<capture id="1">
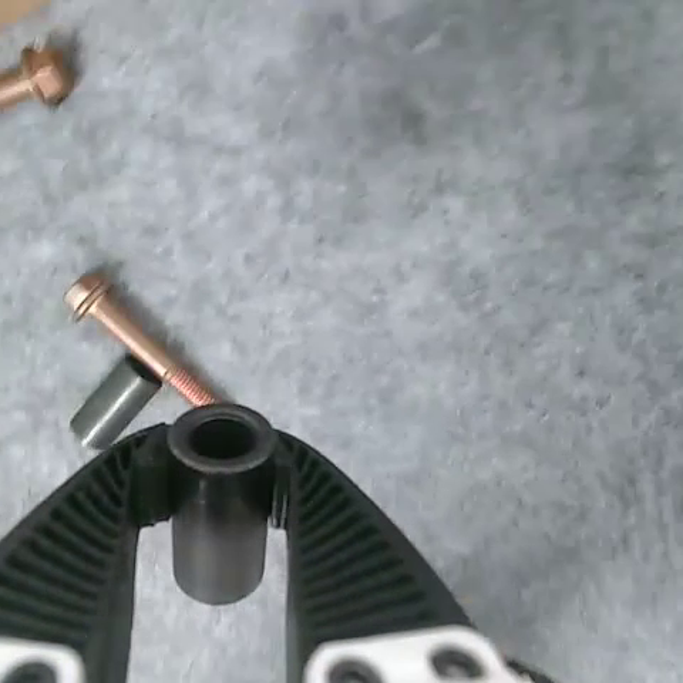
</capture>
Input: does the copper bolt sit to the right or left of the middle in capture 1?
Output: left
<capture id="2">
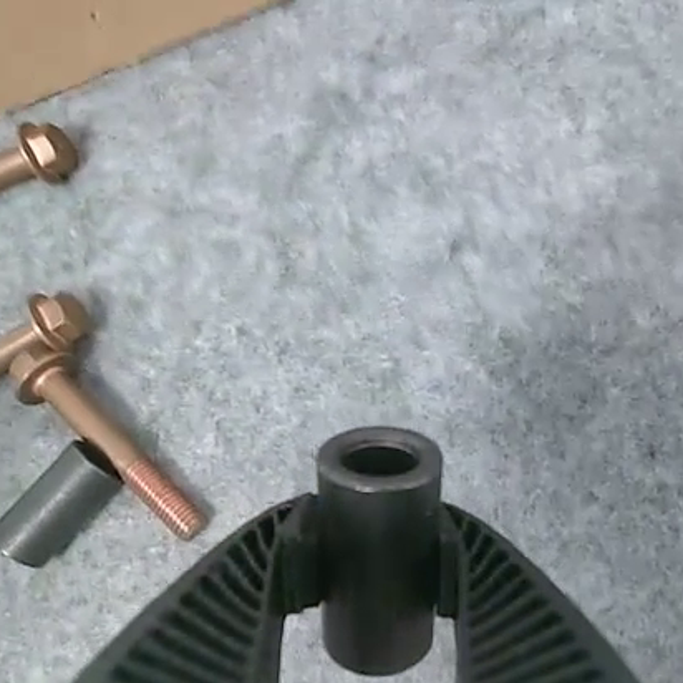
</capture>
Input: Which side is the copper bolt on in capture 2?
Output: left
